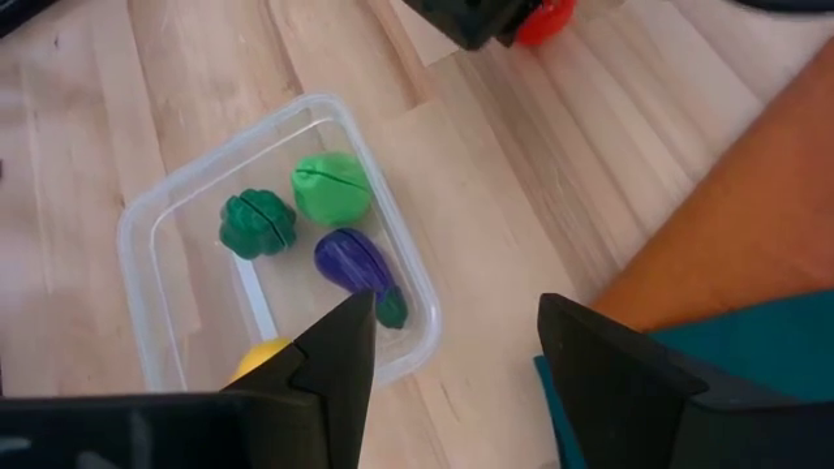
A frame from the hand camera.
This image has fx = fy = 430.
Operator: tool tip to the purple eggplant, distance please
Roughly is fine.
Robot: 153mm
